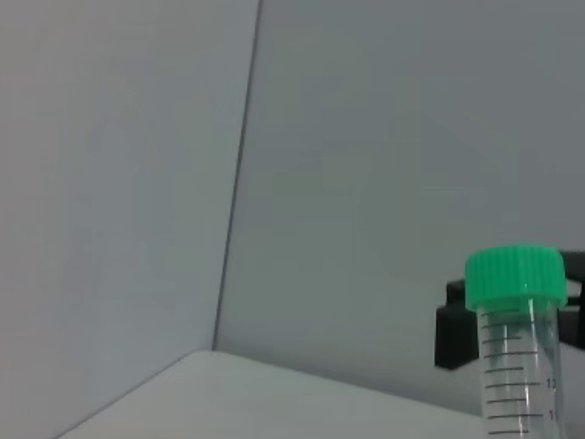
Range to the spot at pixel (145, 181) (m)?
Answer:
roughly 0.690 m
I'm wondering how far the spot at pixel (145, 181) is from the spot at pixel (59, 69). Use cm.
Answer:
roughly 14.9 cm
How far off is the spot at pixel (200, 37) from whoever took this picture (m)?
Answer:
roughly 0.731 m
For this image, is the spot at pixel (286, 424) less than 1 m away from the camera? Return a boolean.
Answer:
true
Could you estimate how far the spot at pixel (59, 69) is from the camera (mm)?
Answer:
roughly 557 mm
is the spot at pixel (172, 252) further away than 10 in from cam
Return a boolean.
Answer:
true
